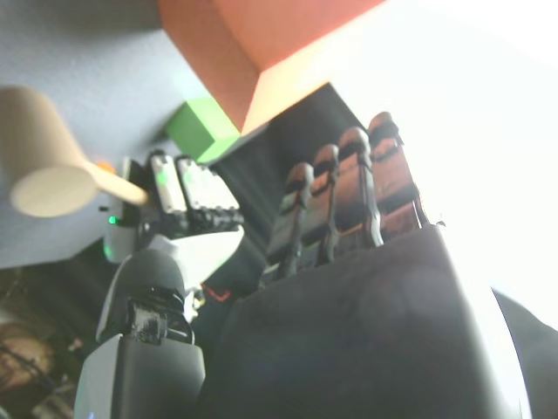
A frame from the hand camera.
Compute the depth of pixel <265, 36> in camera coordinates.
About 148 mm from the camera.
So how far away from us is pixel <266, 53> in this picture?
Roughly 149 mm.
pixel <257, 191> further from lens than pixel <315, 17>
Yes
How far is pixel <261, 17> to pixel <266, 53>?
They're about 18 mm apart.
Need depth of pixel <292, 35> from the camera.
The depth is 152 mm.
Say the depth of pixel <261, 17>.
Somewhere near 147 mm.
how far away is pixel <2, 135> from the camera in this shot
It's roughly 160 mm from the lens.
